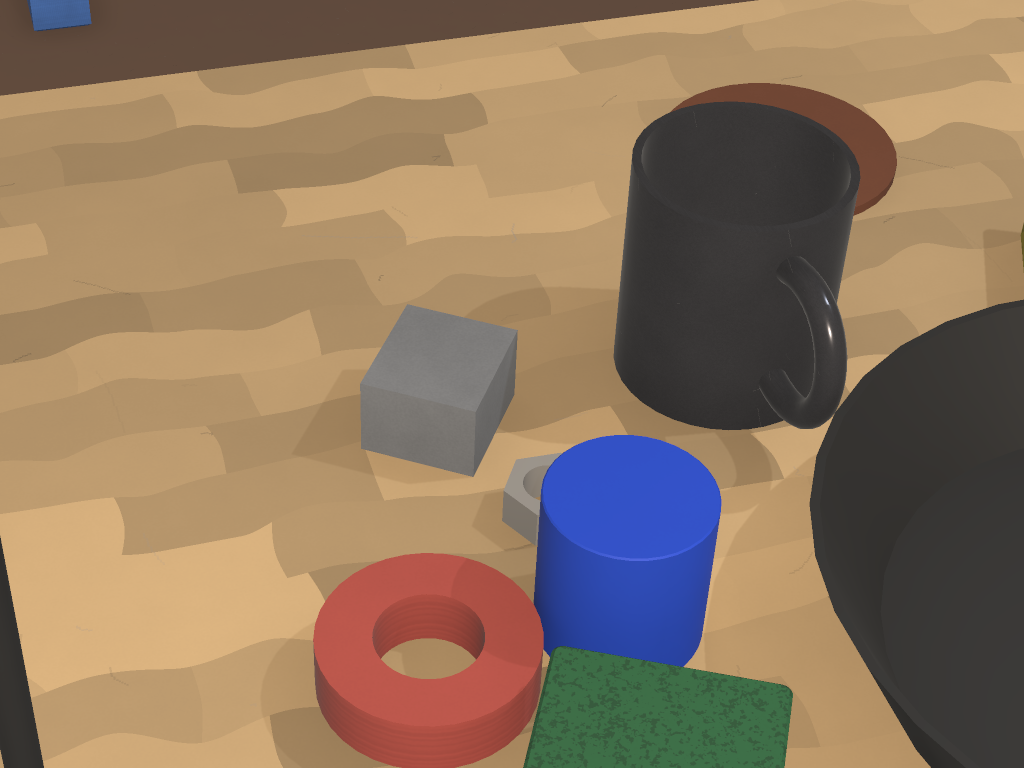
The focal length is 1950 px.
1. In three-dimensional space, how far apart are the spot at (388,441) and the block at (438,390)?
2.7 cm
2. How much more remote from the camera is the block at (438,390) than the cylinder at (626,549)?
8.5 cm
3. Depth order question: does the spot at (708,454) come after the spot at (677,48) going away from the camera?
no
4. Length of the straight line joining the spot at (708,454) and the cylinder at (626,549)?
11.6 cm
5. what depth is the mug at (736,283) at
61.1 cm
